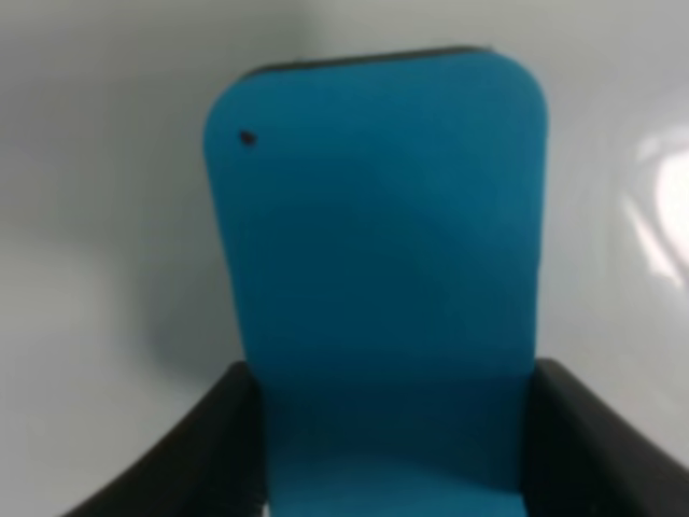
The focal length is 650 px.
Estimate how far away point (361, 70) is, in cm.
9.0
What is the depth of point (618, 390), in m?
0.154
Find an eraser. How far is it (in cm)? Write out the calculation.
Position in the image: (378, 292)
Edge pixels: (233, 284), (536, 284)
Size in the image = 536 - 233 = 303 px
Physical size ≈ 4.7 cm
Distance = focal length · physical size / size in the image = 650 · 4.7 / 303 = 10.1 cm
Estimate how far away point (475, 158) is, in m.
0.094
